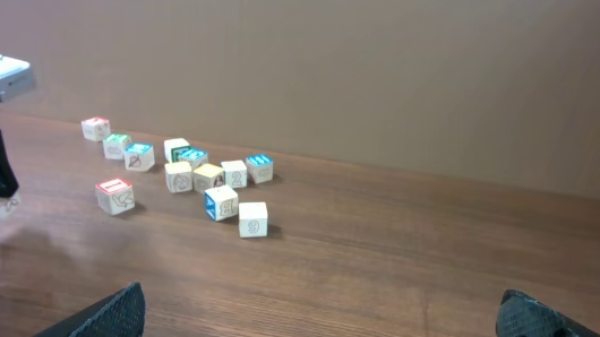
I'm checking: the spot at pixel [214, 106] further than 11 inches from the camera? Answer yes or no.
yes
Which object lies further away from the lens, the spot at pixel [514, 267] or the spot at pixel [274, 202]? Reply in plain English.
Between the spot at pixel [274, 202] and the spot at pixel [514, 267], the one that lies farther from the camera is the spot at pixel [274, 202].
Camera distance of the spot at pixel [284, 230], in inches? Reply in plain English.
The spot at pixel [284, 230] has a depth from the camera of 17.2 inches.
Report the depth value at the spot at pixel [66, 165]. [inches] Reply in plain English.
Along the camera's viewing axis, the spot at pixel [66, 165] is 21.3 inches out.
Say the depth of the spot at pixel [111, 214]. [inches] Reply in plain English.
In this image, the depth of the spot at pixel [111, 214] is roughly 17.3 inches.
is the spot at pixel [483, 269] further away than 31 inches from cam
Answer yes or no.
no
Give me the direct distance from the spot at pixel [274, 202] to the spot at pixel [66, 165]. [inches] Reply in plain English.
The Euclidean distance from the spot at pixel [274, 202] to the spot at pixel [66, 165] measures 12.1 inches.
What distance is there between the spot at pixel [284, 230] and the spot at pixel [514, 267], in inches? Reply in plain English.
The spot at pixel [284, 230] and the spot at pixel [514, 267] sit about 10.5 inches from each other.
